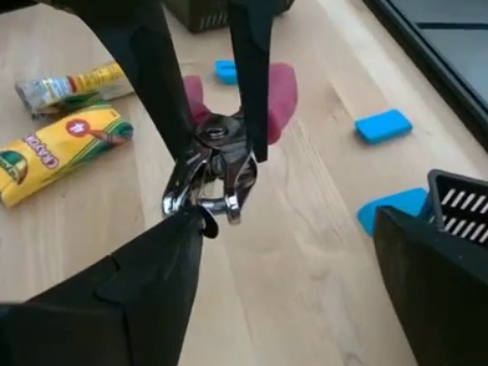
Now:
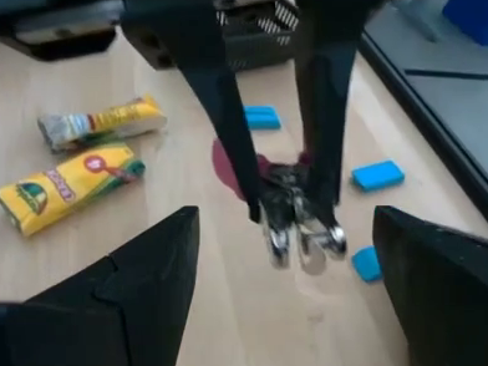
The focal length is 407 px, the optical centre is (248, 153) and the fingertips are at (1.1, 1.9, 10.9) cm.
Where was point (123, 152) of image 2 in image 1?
[109, 114]
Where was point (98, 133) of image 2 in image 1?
[81, 96]
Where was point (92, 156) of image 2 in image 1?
[75, 119]
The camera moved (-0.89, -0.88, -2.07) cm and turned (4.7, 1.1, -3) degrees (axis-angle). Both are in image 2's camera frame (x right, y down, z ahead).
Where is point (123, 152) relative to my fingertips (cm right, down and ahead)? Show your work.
Same point in image 1: (109, 114)
Lens distortion: small
Corrected for the turn = (109, 114) rotated by (-4.7, -1.1, 3) degrees = (102, 140)
Parallax in x = 102 - 123 = -21 px
Pixels from centre = 102 - 248 = -146 px
Depth = (focal length · move right - pixels from centre · move ahead) / parallax = (407 · (-0.89) - (-146) · (-2.07)) / (-21) = (-362.23 - 302.22) / (-21) = -664.45 / (-21) = 31.6 cm
Right of the camera = (x - centre x) · depth / focal length = (123 - 248) · 31.6 / 407 = -9.7 cm
Down from the camera = (y - centre y) · depth / focal length = (152 - 153) · 31.6 / 407 = -0.1 cm
From the fingertips = (right, down, depth) - fingertips = (-9.7, -0.1, 31.6) - (1.1, 1.9, 10.9) = (-10.8, -2.0, 20.7) cm
Would the fingertips close on that exact spot? no
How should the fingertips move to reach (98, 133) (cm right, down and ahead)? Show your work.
Same point in image 1: (81, 96)
Lens distortion: small
Corrected for the turn = (81, 96) rotated by (-4.7, -1.1, 3) degrees = (76, 121)
Parallax in x = 76 - 98 = -22 px
Pixels from centre = 76 - 248 = -172 px
Depth = (focal length · move right - pixels from centre · move ahead) / parallax = (407 · (-0.89) - (-172) · (-2.07)) / (-22) = (-362.23 - 356.04) / (-22) = -718.27 / (-22) = 32.6 cm
Right of the camera = (x - centre x) · depth / focal length = (98 - 248) · 32.6 / 407 = -12.0 cm
Down from the camera = (y - centre y) · depth / focal length = (133 - 153) · 32.6 / 407 = -1.6 cm
From the fingertips = (right, down, depth) - fingertips = (-12.0, -1.6, 32.6) - (1.1, 1.9, 10.9) = (-13.1, -3.5, 21.7) cm
Would the fingertips close on that exact spot? no
